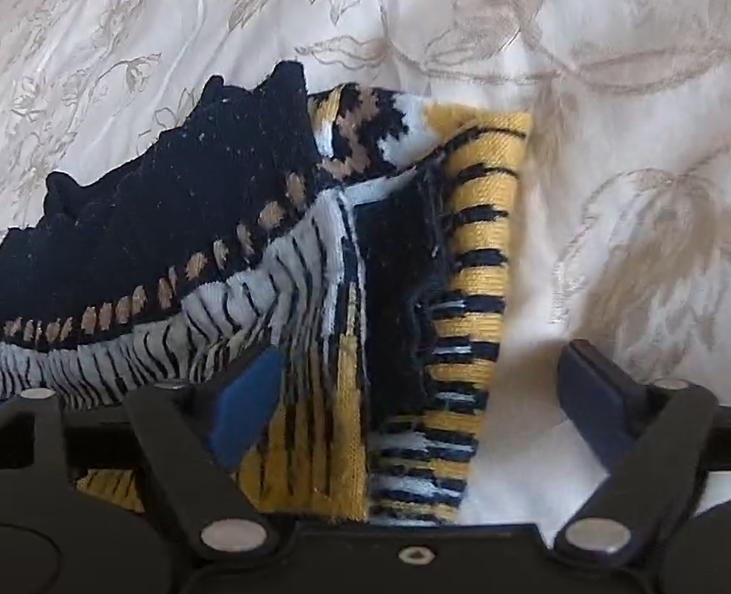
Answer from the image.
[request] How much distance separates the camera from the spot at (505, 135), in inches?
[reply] 6.5 inches
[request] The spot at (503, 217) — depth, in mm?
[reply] 161 millimeters
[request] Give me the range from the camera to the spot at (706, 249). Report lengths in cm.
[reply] 12.3 centimeters
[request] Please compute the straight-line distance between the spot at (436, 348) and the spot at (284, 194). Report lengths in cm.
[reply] 8.1 centimeters
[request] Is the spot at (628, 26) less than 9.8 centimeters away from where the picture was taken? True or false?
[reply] false
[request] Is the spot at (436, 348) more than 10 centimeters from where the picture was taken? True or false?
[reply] true
